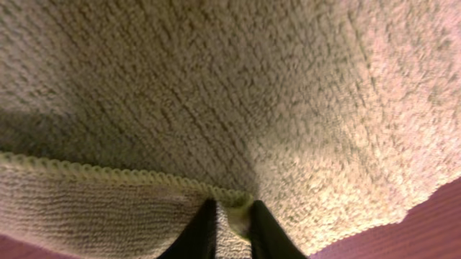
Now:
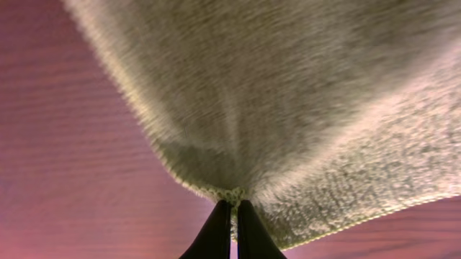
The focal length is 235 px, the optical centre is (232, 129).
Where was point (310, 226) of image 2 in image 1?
out of view
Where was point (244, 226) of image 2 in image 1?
on the gripper
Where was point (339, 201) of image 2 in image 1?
out of view
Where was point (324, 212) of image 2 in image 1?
out of view
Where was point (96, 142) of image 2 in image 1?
out of view
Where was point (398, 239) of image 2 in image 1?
out of view
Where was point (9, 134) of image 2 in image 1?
out of view
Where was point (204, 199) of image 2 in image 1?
out of view
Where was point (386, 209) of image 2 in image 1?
out of view
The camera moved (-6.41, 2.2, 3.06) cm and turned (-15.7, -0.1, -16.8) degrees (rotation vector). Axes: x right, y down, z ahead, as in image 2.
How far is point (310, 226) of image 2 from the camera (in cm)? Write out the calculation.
In image 1: out of view, so can't triangulate
Estimated depth ≈ 11.5 cm
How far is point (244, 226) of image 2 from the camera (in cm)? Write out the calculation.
In image 1: it moves with the camera, so can't triangulate
Estimated depth ≈ 7.0 cm
